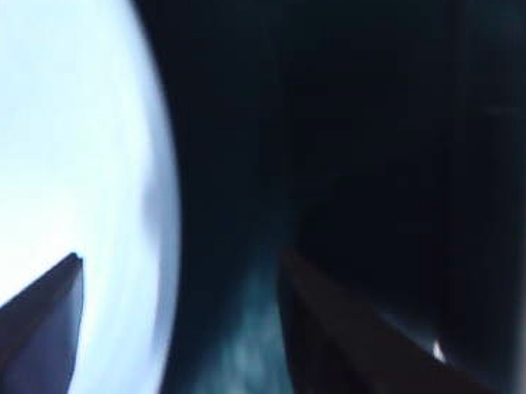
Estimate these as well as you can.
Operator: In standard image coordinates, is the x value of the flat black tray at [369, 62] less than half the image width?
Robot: no
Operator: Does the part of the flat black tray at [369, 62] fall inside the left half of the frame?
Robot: no
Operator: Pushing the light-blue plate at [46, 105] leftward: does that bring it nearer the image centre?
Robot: no
